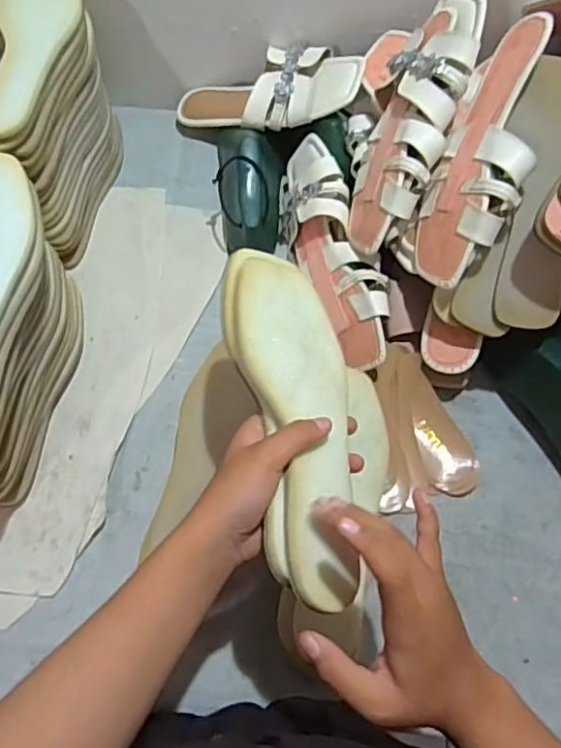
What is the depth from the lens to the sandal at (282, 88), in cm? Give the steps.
Opposite edges: (182, 97), (356, 97)
Real span parallel to the image plane ≈ 20.9 cm
Apparent span = 356 - 182 = 174 px
Focal length ≈ 600 px
Depth = focal length * real span / apparent span = 600 * 20.9 / 174 = 72.1 cm
